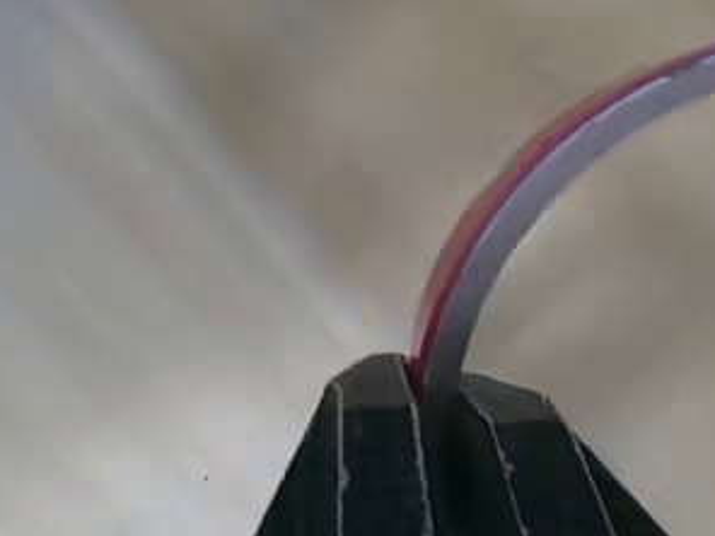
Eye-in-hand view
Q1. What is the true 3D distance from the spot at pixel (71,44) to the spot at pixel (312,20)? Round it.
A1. About 4 cm.

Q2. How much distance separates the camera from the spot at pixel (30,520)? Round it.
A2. Maybe 15 cm.

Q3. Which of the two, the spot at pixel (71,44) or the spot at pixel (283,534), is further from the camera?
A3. The spot at pixel (71,44) is the farther one.

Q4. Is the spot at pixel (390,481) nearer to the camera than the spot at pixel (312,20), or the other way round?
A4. It looks like the spot at pixel (390,481) is nearer.

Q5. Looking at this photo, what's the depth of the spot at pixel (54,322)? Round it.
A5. About 15 cm.

